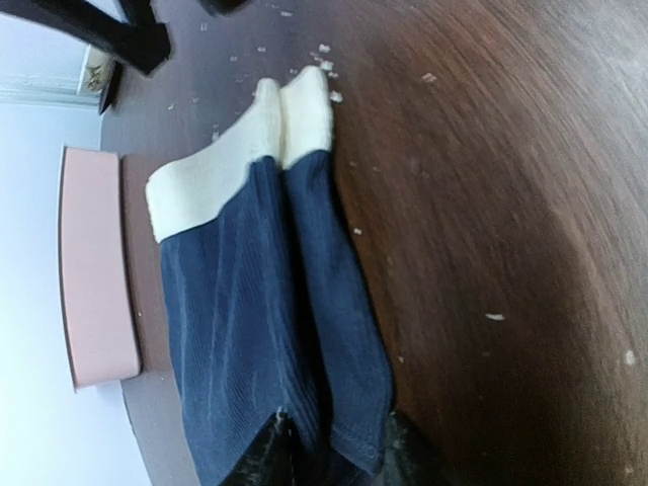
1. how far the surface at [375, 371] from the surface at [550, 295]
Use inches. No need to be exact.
2 inches.
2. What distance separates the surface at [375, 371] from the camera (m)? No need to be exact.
0.09 meters.
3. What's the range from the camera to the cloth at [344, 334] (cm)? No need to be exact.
10 centimeters.
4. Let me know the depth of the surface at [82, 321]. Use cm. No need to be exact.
28 centimeters.
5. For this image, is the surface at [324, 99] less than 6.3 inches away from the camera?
Yes.
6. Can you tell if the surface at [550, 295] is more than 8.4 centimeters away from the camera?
No.
